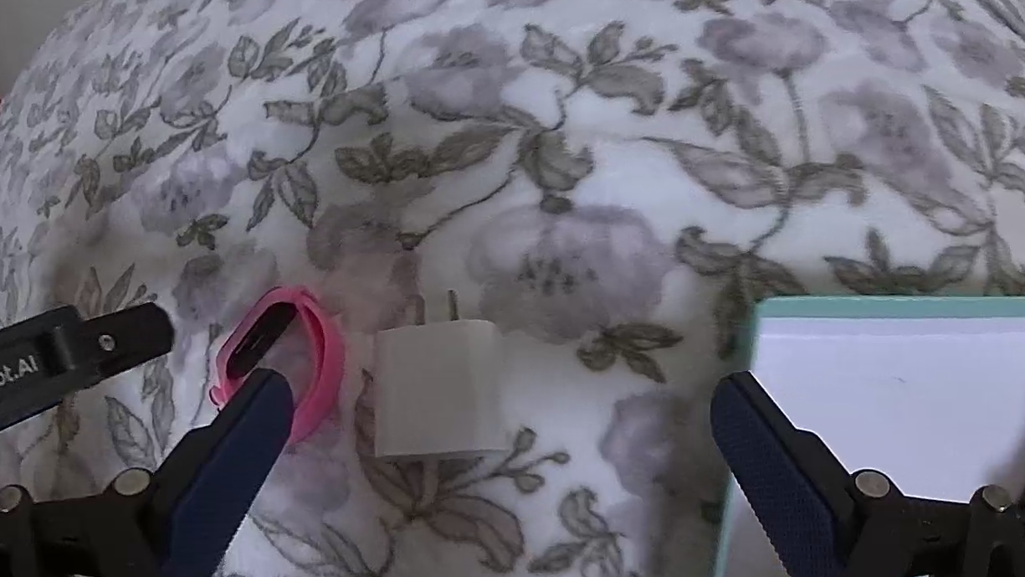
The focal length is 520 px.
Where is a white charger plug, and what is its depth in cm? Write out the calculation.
Pixel: (438, 392)
Edges: (374, 377), (501, 371)
Span in pixels = √((501 − 374)² + (377 − 371)²) = 127 px
Physical span ≈ 4.0 cm
Depth = focal length × physical span / span in pixels = 520 × 4.0 / 127 = 16.4 cm
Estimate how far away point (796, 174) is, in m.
0.183
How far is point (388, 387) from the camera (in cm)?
15.4
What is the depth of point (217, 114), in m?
0.281
